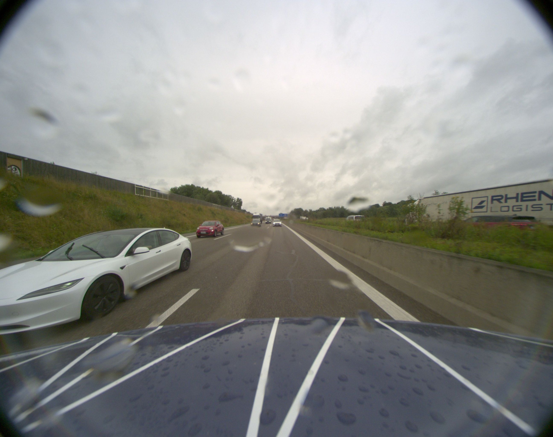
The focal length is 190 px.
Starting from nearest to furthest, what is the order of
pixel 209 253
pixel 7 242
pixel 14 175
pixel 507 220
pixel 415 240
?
pixel 507 220, pixel 415 240, pixel 209 253, pixel 7 242, pixel 14 175

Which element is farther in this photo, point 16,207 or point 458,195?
point 458,195

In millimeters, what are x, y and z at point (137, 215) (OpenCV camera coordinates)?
(-18492, -680, 25614)

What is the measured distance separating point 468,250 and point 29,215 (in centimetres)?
2524

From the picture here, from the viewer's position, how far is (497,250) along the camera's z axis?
153 inches

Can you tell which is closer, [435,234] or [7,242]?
[435,234]

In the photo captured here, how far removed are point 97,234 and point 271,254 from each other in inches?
703

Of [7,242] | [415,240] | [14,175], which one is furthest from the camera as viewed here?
[14,175]

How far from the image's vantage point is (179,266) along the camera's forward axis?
18.8 feet

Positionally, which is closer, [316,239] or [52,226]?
[316,239]

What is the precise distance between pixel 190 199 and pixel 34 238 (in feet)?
146

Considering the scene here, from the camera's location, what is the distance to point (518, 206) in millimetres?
13487

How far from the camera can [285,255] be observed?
8770 millimetres

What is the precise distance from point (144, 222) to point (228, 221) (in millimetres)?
39900

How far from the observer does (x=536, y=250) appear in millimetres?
3611

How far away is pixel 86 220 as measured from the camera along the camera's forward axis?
18.1 m

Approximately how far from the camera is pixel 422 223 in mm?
6844

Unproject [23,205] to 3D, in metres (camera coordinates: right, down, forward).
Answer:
(-19.43, -1.16, 14.83)

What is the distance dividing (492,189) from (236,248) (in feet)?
65.3

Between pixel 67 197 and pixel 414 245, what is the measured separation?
96.9ft

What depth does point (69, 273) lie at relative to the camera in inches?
135

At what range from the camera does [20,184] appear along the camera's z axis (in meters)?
17.0

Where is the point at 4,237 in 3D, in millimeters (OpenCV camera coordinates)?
(-16633, 1039, 11841)
